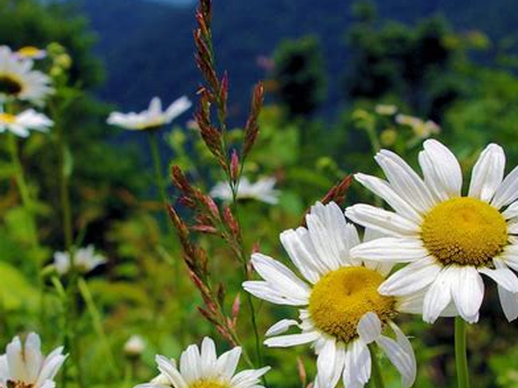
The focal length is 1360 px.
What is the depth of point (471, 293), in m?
0.275
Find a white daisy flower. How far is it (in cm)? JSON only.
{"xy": [465, 230], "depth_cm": 28.8}
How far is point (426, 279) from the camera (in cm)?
28.1
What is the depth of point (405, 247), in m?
0.288
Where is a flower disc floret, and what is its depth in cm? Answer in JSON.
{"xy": [464, 232], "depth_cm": 28.8}
